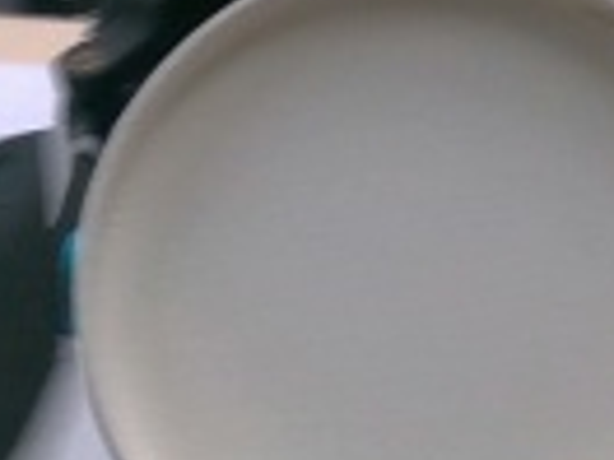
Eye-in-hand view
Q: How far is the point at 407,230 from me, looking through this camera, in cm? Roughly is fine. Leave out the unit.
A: 9
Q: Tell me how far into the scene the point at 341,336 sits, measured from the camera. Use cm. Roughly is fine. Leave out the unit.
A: 9
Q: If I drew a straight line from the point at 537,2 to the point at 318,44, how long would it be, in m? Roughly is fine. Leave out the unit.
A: 0.02
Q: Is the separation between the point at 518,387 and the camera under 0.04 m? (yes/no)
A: no
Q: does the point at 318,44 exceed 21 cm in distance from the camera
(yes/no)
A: no
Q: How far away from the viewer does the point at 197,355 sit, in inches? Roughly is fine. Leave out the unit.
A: 4
